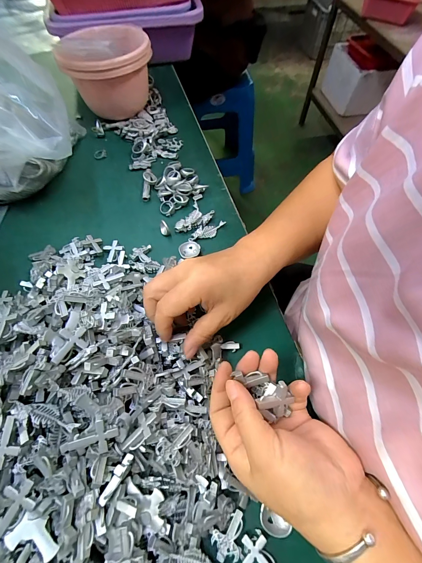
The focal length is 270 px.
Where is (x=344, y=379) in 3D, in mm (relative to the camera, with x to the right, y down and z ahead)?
(105, 76, 208)

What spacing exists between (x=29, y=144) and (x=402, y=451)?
440 mm

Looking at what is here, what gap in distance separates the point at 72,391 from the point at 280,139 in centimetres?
166.4

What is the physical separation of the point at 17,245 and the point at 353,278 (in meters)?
0.42

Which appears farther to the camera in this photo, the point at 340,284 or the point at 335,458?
the point at 340,284

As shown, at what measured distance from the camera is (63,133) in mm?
325

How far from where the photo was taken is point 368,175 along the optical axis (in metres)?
0.21

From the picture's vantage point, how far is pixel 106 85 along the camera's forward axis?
0.42 meters

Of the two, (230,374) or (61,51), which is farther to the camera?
(61,51)

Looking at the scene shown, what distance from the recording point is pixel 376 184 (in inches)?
8.07

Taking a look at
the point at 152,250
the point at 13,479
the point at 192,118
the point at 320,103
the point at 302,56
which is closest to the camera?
the point at 13,479

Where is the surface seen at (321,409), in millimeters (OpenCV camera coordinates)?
(92, 106, 220)

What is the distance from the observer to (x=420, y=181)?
0.523ft

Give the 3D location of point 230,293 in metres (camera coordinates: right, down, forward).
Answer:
(0.018, 0.011, 0.239)

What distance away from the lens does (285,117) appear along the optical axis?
156.6 cm

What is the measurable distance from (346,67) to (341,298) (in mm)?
1462

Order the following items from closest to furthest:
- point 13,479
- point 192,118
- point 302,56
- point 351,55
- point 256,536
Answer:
point 13,479 < point 256,536 < point 192,118 < point 351,55 < point 302,56

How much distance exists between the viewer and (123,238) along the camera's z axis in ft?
1.21

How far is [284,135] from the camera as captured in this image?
5.001 feet

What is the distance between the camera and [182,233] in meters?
0.37

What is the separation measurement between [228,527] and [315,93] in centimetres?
175.2

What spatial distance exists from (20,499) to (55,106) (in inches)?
16.58

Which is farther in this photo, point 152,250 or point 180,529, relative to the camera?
point 152,250
